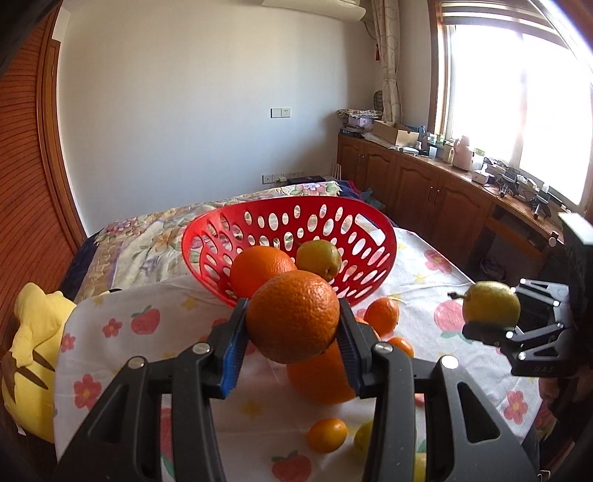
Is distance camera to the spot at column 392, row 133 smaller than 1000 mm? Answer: No.
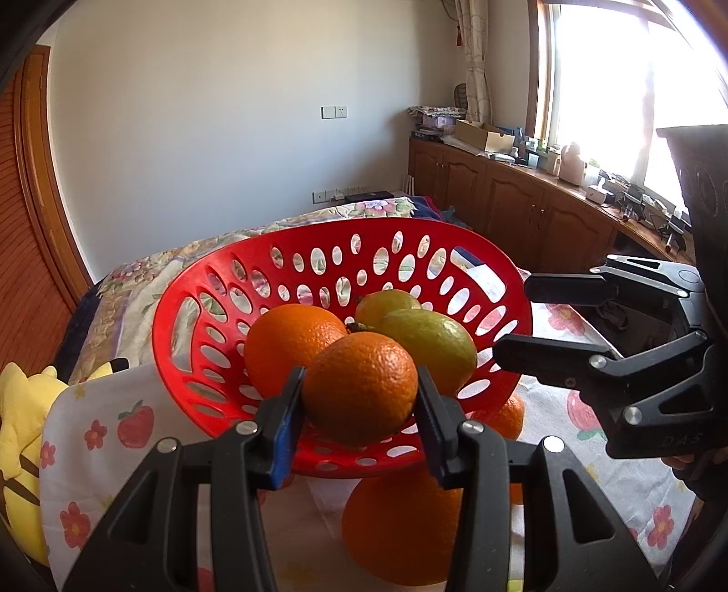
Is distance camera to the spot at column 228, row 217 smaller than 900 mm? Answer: No.
